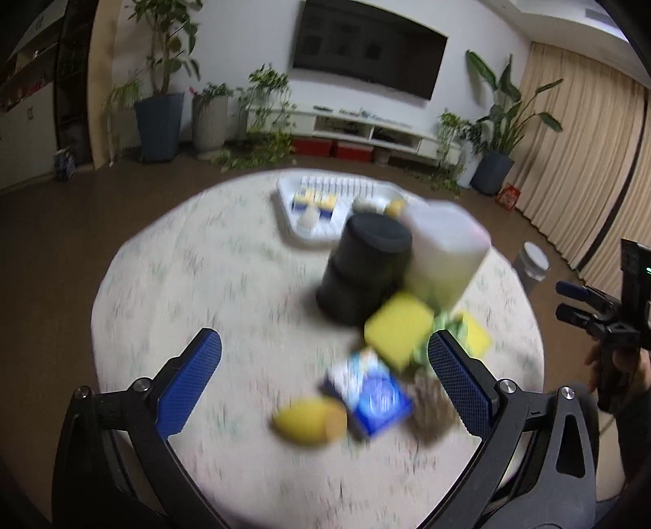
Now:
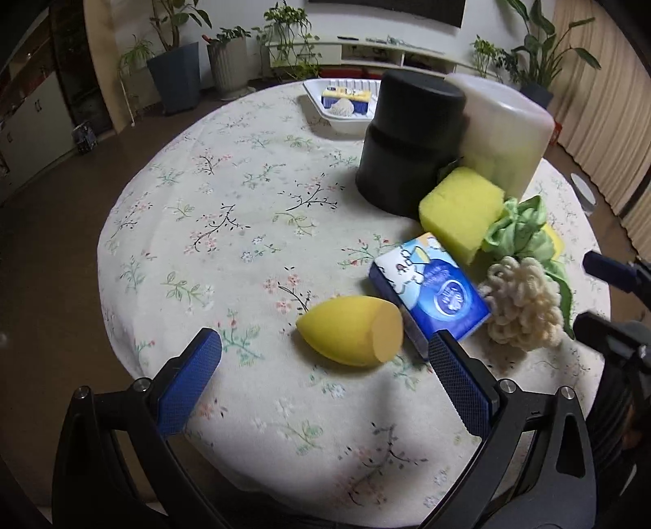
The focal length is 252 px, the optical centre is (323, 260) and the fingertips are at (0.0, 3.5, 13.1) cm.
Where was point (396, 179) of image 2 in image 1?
[348, 305]
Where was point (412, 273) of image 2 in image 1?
[354, 382]
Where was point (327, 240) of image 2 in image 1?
[293, 351]
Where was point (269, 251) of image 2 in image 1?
[248, 357]
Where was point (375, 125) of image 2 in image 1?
[334, 260]
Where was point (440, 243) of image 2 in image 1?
[379, 355]
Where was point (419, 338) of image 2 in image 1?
[359, 427]
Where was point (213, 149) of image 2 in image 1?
[196, 248]
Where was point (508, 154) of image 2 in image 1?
[444, 279]
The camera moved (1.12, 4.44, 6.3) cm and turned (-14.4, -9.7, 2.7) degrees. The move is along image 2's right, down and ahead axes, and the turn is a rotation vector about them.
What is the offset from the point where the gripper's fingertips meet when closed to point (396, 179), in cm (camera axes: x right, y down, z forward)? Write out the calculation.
Match in image 1: (348, 305)
Lens distortion: too large to triangulate
Depth by eye: about 18.7 cm
Right of the camera: about 5.9 cm
Down from the camera: about -6.4 cm
Offset = (right, down, depth) - fingertips = (5.9, -6.4, 18.7) - (0.0, 3.5, 13.1) = (5.9, -9.9, 5.6) cm
Between the fingers? no
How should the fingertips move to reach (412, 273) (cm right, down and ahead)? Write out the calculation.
Match in image 1: (354, 382)
Lens distortion: too large to triangulate
Depth by eye: about 14.8 cm
Right of the camera: about 5.5 cm
Down from the camera: about 0.8 cm
Offset = (right, down, depth) - fingertips = (5.5, 0.8, 14.8) - (0.0, 3.5, 13.1) = (5.5, -2.7, 1.7) cm
Between the fingers? no
